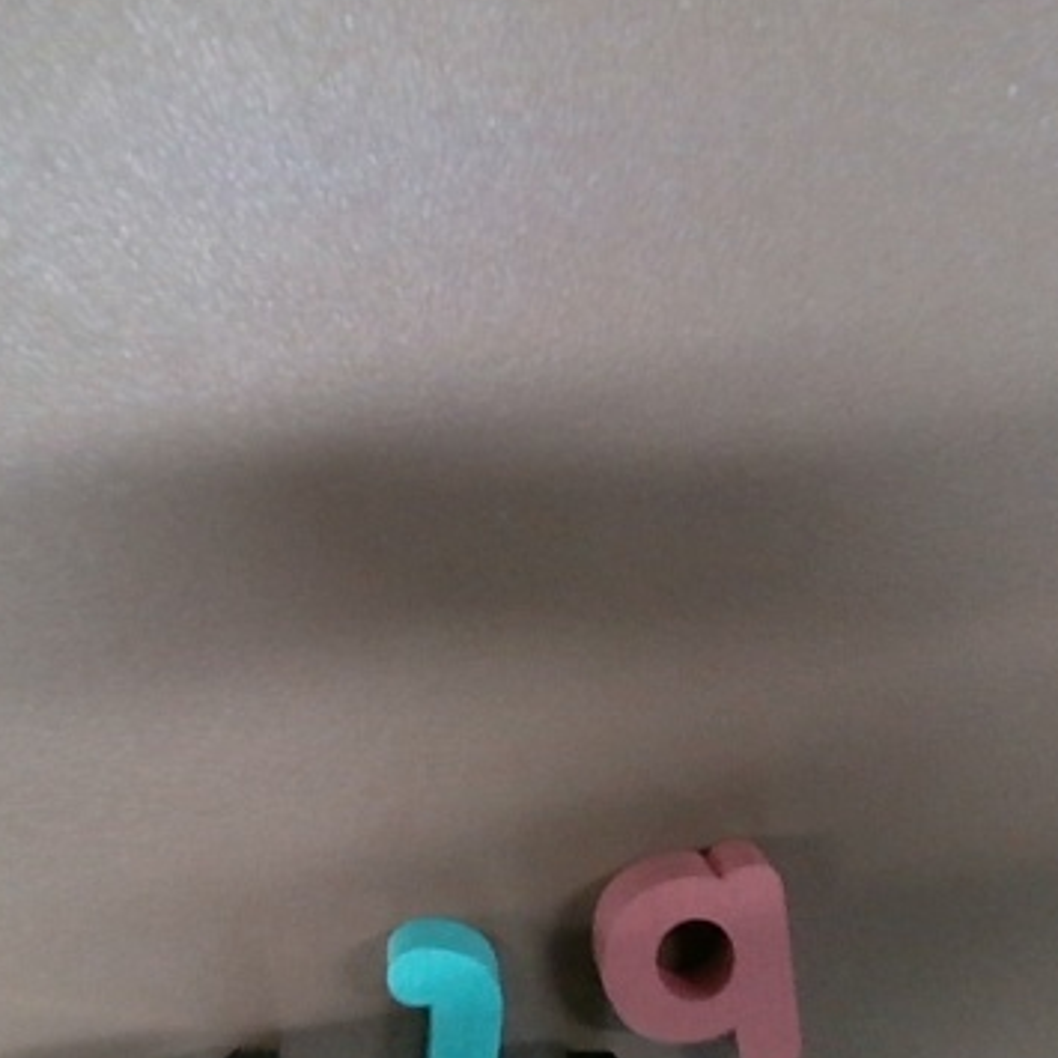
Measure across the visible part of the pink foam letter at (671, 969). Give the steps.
Actual size ≈ 2.4 cm
Edge pixels: (603, 978), (790, 956)
Size in pixels = sqrt((790 - 603)^2 + (978 - 956)^2) = 188 px
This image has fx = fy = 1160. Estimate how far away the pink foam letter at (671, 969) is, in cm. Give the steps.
Distance from the camera = focal length * actual size / size in pixels = 1160 * 2.4 / 188 = 14.8 cm
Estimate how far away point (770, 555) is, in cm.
14.3
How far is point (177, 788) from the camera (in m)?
0.145
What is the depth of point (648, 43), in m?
0.126
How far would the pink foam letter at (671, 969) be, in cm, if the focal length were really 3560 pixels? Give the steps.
Distance from the camera = focal length * actual size / size in pixels = 3560 * 2.4 / 188 = 45.4 cm
